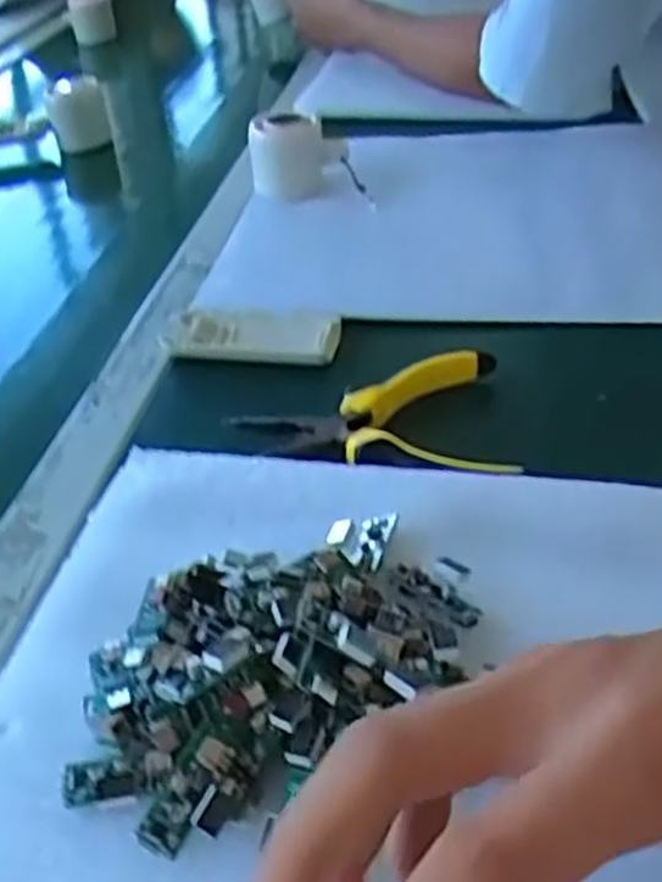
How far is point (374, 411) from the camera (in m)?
0.442
